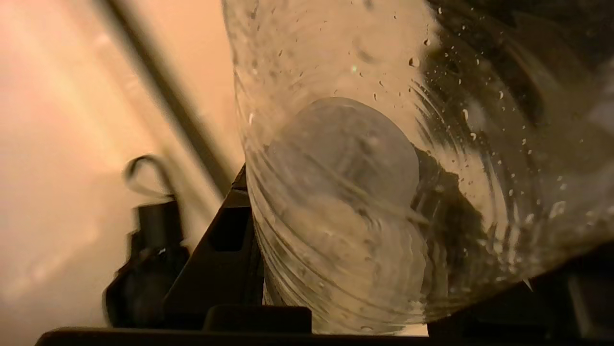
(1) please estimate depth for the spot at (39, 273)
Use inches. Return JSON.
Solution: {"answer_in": 9.5}
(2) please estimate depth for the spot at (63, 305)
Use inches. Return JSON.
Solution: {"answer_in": 9.8}
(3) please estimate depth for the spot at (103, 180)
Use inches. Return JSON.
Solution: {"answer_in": 10.5}
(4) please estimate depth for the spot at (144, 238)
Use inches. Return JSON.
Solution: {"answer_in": 10.3}
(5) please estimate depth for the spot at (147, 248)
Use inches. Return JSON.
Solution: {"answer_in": 10.1}
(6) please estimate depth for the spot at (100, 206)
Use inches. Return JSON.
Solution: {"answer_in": 10.4}
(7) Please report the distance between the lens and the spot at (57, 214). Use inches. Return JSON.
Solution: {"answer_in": 9.8}
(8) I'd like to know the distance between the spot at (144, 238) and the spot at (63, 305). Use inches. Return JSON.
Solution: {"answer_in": 3.2}
